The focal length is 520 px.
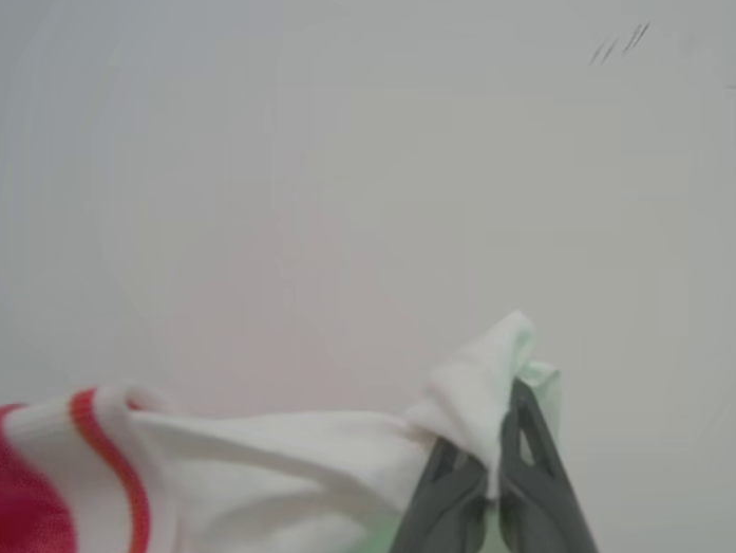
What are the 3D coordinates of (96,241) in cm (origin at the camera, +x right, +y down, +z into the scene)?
(-19.3, -2.4, 42.8)

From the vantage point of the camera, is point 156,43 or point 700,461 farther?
point 156,43

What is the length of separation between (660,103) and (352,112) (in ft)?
0.642

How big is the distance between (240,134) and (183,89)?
54mm

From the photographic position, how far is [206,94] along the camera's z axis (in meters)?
0.401

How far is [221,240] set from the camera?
1.317 feet

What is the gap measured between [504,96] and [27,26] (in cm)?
35.6

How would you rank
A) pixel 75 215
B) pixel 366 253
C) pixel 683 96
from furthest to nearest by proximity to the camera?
pixel 75 215, pixel 366 253, pixel 683 96

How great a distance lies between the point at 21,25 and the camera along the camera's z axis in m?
0.444

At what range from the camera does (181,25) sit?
0.398m

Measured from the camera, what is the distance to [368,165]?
0.355m

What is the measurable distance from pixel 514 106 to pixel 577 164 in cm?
5.4

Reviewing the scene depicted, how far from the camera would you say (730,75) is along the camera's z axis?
0.278 metres

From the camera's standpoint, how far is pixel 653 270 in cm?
29.5

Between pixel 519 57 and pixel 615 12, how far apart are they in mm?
63

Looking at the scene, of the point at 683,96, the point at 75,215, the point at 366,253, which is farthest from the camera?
the point at 75,215

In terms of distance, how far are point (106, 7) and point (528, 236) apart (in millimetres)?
334

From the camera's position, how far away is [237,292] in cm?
39.4

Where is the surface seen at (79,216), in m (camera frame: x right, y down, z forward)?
(-0.206, -0.043, 0.433)

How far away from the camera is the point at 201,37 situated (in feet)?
1.288

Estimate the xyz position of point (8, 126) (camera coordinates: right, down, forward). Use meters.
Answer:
(-0.264, -0.111, 0.453)

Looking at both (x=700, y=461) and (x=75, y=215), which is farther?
(x=75, y=215)
